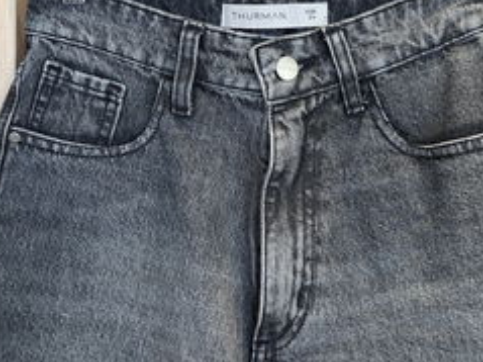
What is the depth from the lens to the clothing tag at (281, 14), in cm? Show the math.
Edges: (220, 17), (328, 14)
True span across the line of sight: about 7.4 cm
Apparent span = sqrt((328 - 220)^2 + (17 - 14)^2) = 108 px
Focal length: about 750 px
Depth = focal length * true span / apparent span = 750 * 7.4 / 108 = 51.4 cm
